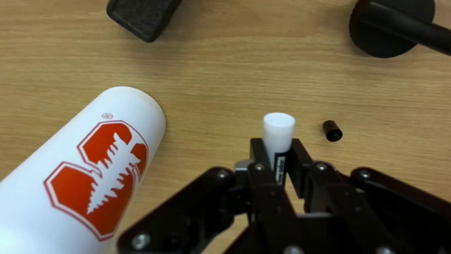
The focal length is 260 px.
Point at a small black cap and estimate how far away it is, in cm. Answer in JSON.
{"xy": [332, 130], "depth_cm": 29.5}
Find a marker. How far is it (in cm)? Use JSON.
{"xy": [278, 132], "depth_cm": 14.9}
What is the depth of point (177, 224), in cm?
8.9
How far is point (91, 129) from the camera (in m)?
0.220
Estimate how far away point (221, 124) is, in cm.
32.0
